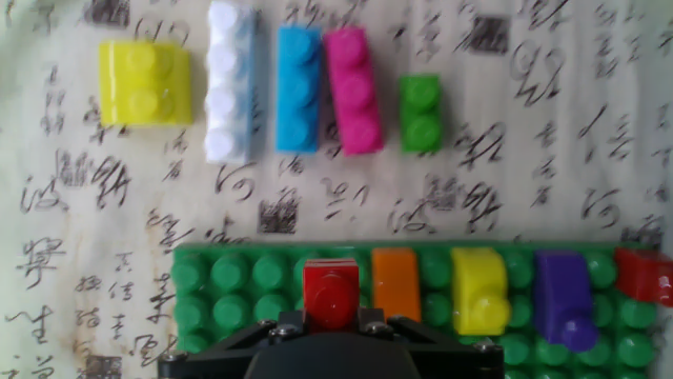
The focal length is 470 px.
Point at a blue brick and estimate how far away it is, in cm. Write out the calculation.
Pixel: (298, 103)
Opposite edges: (278, 89), (319, 89)
Size in the image = 319 − 278 = 41 px
True size ≈ 2.9 cm
Depth = focal length × true size ÷ size in the image = 470 × 2.9 ÷ 41 = 33.2 cm
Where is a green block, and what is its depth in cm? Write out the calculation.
Pixel: (422, 127)
Opposite edges: (418, 75), (422, 151)
Size in the image = √((422 − 418)² + (151 − 75)²) = 76 px
True size ≈ 5.7 cm
Depth = focal length × true size ÷ size in the image = 470 × 5.7 ÷ 76 = 35.2 cm
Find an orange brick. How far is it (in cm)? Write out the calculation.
Pixel: (393, 259)
Opposite edges: (372, 285), (417, 284)
Size in the image = √((417 − 372)² + (285 − 284)²) = 45 px
True size ≈ 3.4 cm
Depth = focal length × true size ÷ size in the image = 470 × 3.4 ÷ 45 = 35.5 cm
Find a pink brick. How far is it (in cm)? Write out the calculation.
Pixel: (349, 61)
Opposite edges: (343, 28), (364, 153)
Size in the image = √((364 − 343)² + (153 − 28)²) = 127 px
True size ≈ 8.8 cm
Depth = focal length × true size ÷ size in the image = 470 × 8.8 ÷ 127 = 32.6 cm
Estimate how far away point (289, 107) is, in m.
0.345
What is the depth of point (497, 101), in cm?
39.2
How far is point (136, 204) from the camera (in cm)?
39.5
